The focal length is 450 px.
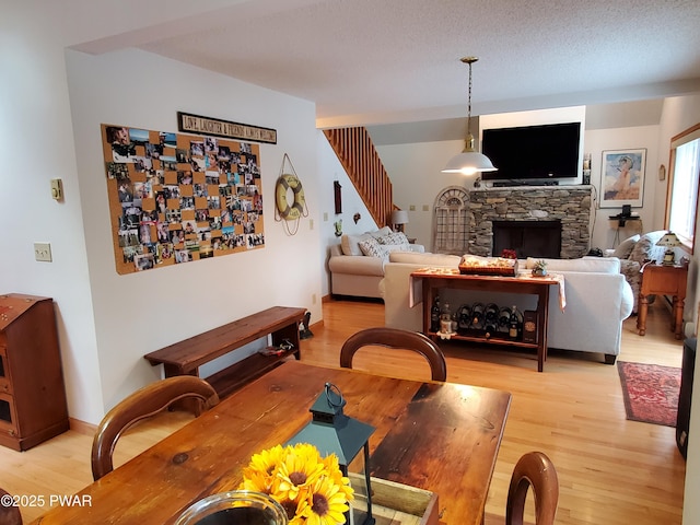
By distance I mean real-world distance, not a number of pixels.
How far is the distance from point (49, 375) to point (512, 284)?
322 cm

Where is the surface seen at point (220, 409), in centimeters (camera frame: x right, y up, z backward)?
(-40, -46, -141)

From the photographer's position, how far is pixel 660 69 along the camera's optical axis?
142 inches

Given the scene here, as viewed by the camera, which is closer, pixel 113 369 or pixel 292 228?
pixel 113 369

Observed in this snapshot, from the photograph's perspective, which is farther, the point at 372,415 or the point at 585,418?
the point at 585,418

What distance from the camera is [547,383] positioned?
3379 mm

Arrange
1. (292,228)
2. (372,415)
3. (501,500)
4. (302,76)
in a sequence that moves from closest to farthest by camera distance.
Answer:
1. (372,415)
2. (501,500)
3. (302,76)
4. (292,228)

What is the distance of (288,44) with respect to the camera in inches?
111

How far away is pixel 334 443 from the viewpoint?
834 mm

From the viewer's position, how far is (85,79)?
246 centimetres

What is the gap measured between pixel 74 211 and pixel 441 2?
2225mm

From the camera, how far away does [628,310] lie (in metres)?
3.69

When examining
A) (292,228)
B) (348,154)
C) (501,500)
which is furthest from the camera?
(348,154)

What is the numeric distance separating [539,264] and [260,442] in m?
3.10

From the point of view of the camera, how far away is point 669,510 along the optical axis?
2000 mm

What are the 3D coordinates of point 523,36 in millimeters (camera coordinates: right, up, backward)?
(1063, 1385, -2775)

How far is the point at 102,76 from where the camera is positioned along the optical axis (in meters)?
2.56

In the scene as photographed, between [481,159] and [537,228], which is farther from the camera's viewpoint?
[537,228]

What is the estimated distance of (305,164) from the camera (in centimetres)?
449

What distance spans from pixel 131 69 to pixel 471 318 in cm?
320

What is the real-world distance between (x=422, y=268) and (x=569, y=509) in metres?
2.36

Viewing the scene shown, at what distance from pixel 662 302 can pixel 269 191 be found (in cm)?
498

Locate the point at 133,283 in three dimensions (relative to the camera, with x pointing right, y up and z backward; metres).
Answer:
(-1.34, -0.13, -2.81)
